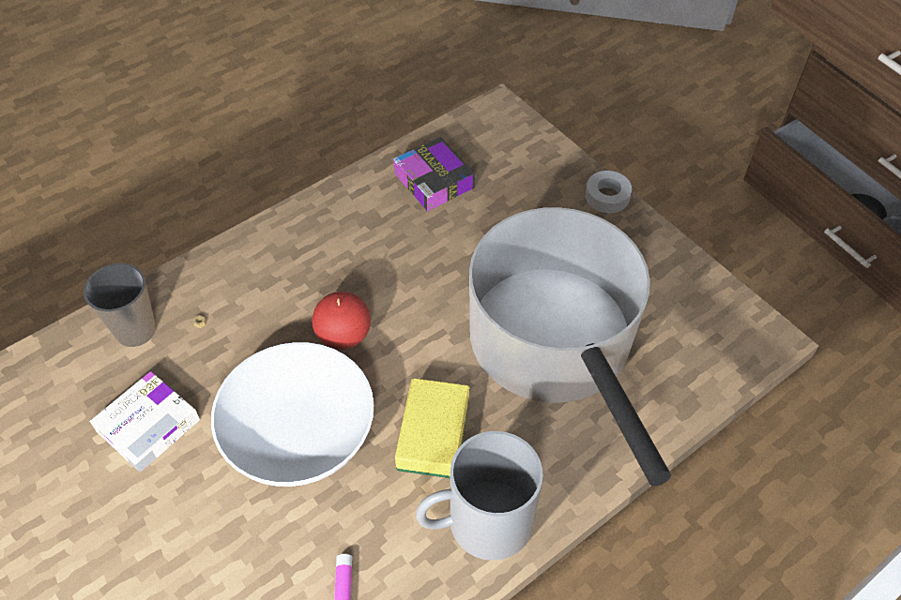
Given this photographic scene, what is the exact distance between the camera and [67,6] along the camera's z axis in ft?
8.09

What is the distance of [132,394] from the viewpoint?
103.4 centimetres

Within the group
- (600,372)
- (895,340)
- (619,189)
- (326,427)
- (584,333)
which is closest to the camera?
(600,372)

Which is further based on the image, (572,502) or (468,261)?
(468,261)

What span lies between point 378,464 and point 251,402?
0.16 m

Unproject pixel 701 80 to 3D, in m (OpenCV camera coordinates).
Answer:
(0.626, -0.549, 2.300)

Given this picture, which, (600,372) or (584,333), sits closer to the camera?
(600,372)

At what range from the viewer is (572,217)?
1088mm

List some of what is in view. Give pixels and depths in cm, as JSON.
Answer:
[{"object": "bowl", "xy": [292, 413], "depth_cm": 104.5}, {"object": "sponge", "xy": [432, 427], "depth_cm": 100.6}]

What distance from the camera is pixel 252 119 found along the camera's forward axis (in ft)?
7.25

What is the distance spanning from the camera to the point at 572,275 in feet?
3.82

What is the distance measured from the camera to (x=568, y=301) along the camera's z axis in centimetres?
113.9

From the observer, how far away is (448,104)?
88.36 inches

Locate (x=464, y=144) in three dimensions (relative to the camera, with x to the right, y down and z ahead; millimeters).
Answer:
(19, -220, 1304)

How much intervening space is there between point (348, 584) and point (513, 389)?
28.7cm

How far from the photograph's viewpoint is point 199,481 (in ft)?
3.28

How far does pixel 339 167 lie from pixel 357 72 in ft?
1.08
